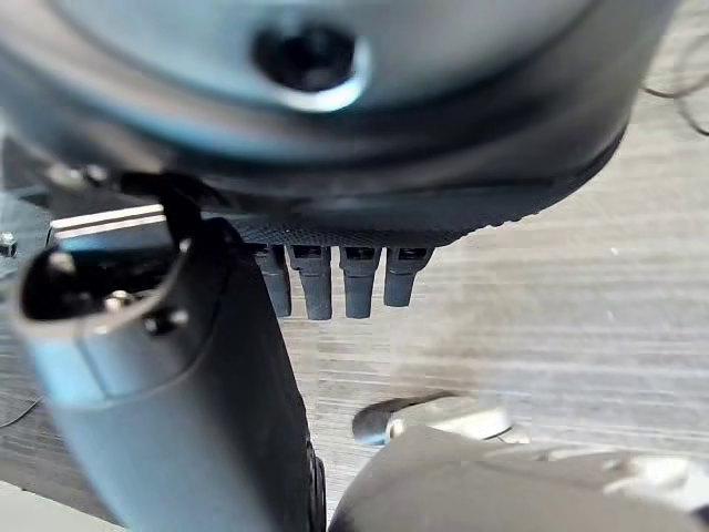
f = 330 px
[request] Which is the closer of the two, point (x=433, y=502) or point (x=688, y=382)?
1. point (x=688, y=382)
2. point (x=433, y=502)
[reply] 2. point (x=433, y=502)
[request] Can you tell how far point (x=685, y=18) is from the camera?
1. 41 inches
2. 84 inches
3. 20 inches
4. 10 inches
[reply] 3. 20 inches
[request] does point (x=515, y=167) exceed 4 inches in distance from the camera
1. Yes
2. No
[reply] 2. No
[request] Point (x=229, y=344) is how far from the camera?
1. 2 inches
2. 3 inches
[reply] 1. 2 inches
